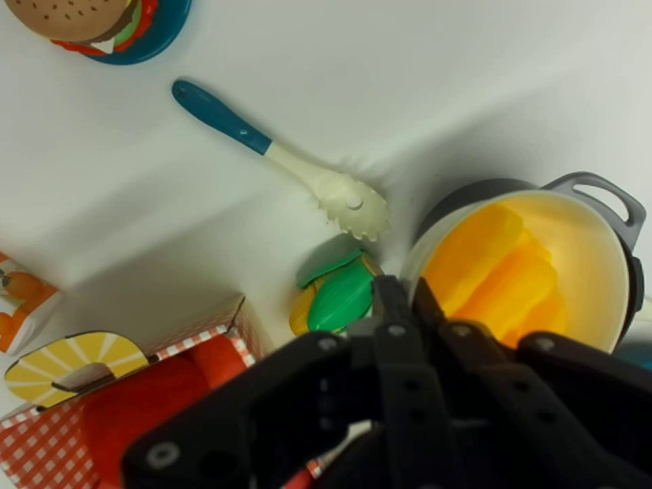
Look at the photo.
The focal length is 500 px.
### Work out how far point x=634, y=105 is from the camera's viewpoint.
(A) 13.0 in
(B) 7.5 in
A

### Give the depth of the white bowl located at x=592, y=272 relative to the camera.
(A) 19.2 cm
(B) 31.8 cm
A

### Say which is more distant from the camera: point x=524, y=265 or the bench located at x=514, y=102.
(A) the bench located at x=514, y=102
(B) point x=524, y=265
A

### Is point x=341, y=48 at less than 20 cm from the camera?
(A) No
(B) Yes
A

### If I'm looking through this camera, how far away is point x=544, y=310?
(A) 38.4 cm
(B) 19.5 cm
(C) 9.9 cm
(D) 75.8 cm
B

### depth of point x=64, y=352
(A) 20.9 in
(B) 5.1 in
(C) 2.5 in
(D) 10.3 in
D

